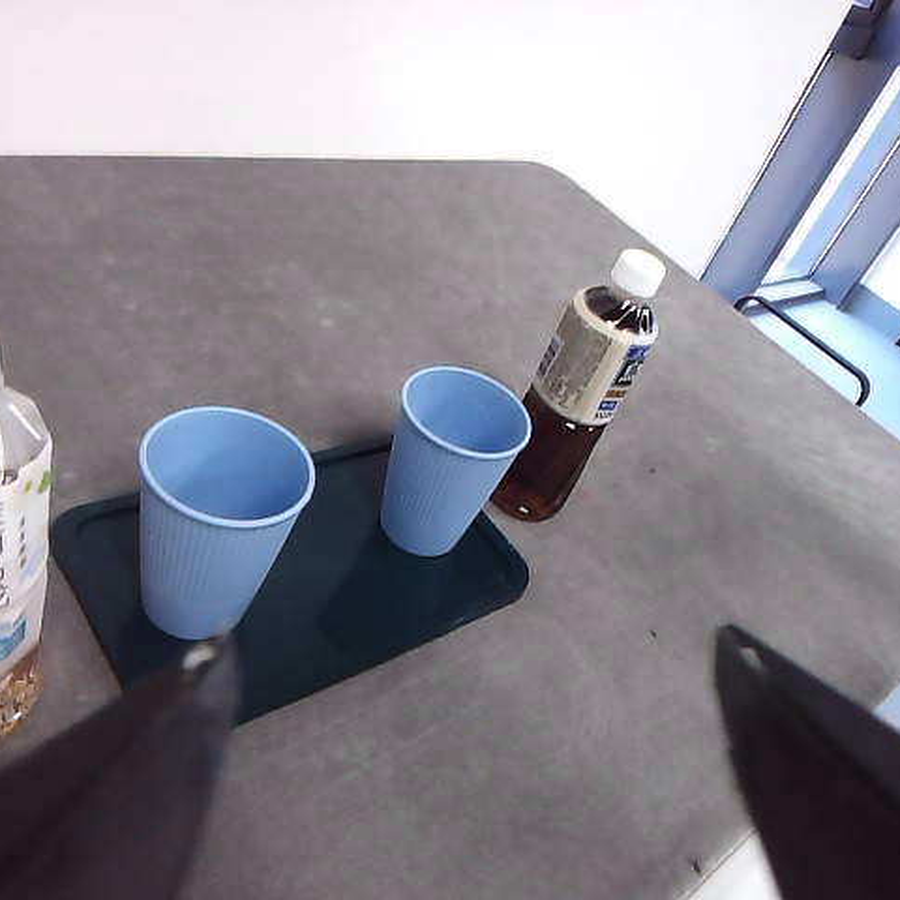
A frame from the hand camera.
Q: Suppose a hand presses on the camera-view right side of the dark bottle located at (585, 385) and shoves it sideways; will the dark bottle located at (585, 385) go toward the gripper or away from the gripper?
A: toward the gripper
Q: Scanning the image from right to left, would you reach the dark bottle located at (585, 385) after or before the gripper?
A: before
